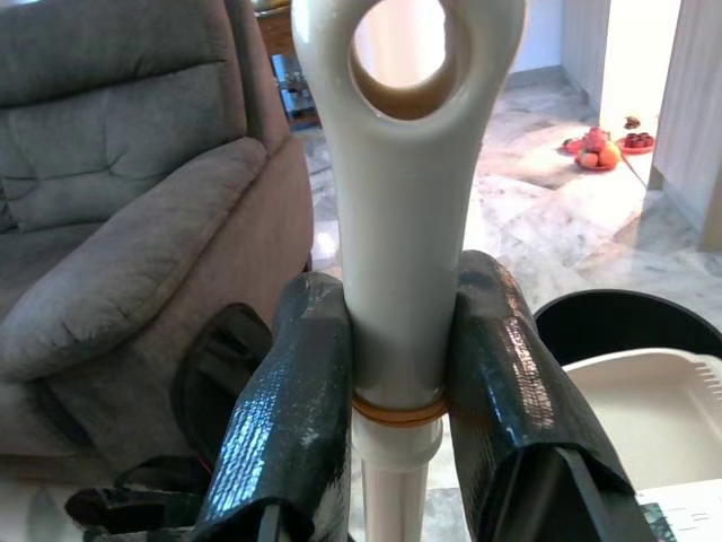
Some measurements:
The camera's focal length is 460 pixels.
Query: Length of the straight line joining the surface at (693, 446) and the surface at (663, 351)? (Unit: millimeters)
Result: 95
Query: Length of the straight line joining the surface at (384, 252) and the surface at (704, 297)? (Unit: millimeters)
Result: 1312
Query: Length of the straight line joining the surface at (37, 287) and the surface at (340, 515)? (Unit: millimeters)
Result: 784
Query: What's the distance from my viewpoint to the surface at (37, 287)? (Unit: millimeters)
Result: 688
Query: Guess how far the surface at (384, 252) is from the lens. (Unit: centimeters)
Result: 7.0
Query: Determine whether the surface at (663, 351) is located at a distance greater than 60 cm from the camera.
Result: no
